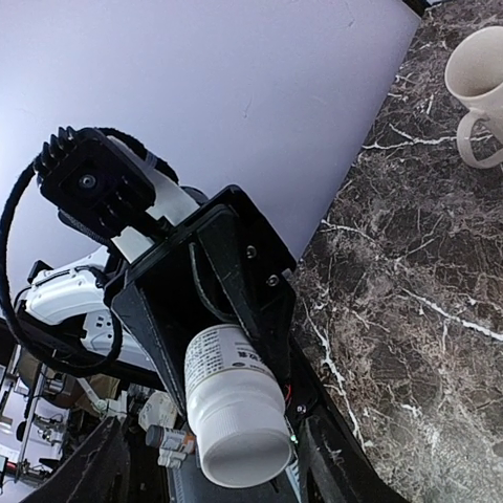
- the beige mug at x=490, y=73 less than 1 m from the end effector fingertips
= Yes.
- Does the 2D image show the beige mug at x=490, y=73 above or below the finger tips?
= Above.
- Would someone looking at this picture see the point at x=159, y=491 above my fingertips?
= No.
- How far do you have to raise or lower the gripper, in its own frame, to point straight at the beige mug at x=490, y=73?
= Up by 0.140 m.
